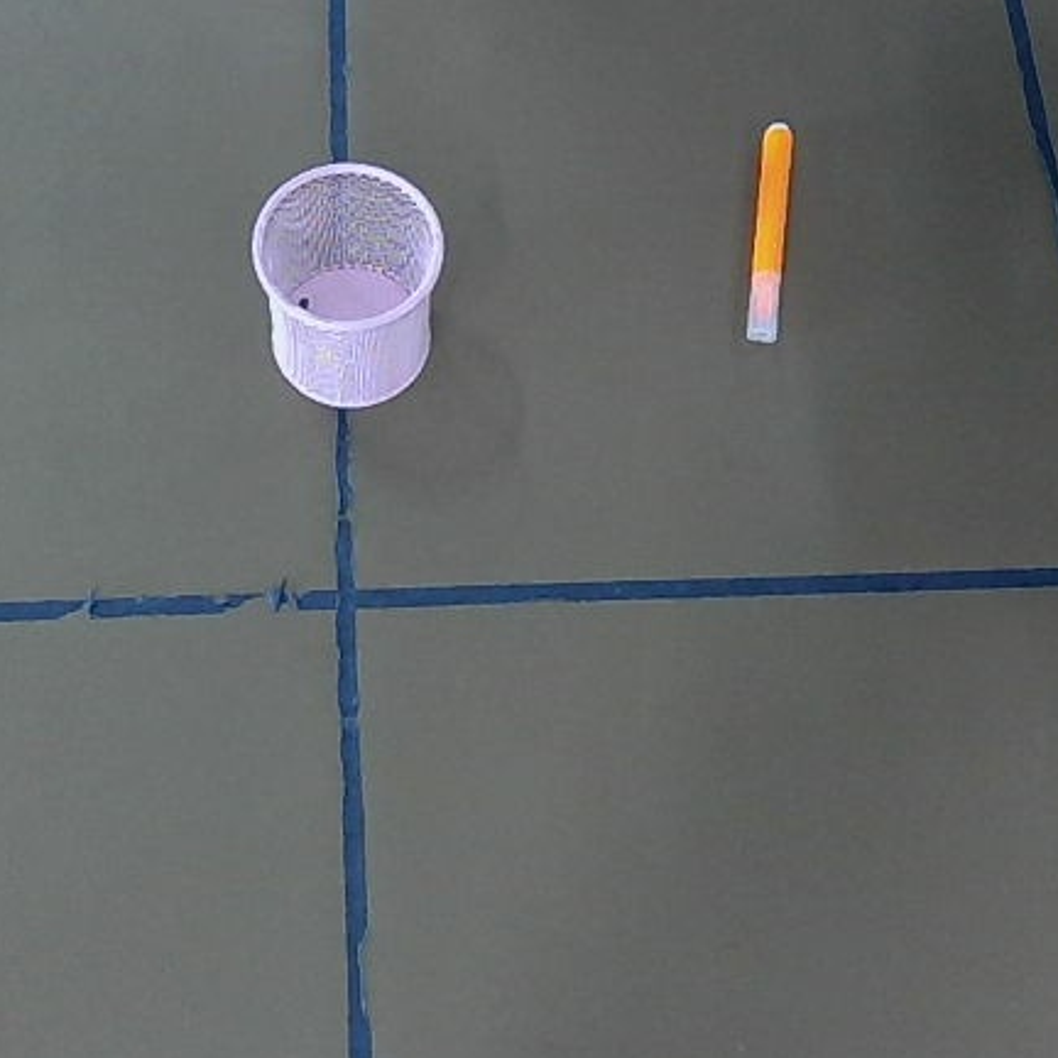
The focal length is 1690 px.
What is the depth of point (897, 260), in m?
0.928
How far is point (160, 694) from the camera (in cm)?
81.2
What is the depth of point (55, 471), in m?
0.853
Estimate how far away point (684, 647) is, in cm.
83.5
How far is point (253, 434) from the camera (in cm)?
87.1
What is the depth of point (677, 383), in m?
0.892
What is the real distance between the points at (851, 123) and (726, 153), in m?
0.077
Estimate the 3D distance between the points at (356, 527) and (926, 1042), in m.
0.356
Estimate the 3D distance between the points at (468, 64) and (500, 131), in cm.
4.6
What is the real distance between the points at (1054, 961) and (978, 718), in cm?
11.4
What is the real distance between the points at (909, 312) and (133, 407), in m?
0.418
